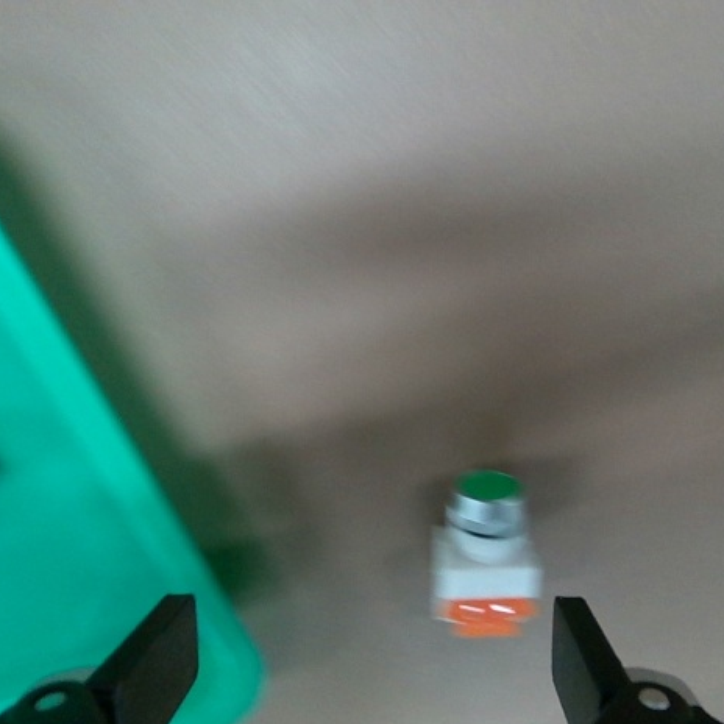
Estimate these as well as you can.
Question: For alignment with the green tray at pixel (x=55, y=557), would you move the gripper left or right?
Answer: left

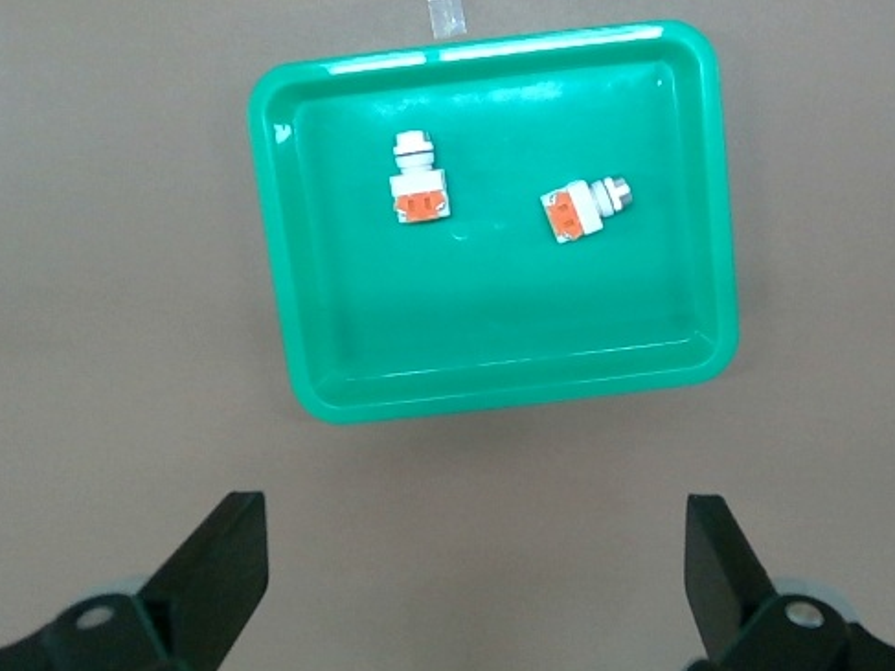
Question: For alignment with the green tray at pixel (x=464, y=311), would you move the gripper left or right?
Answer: left

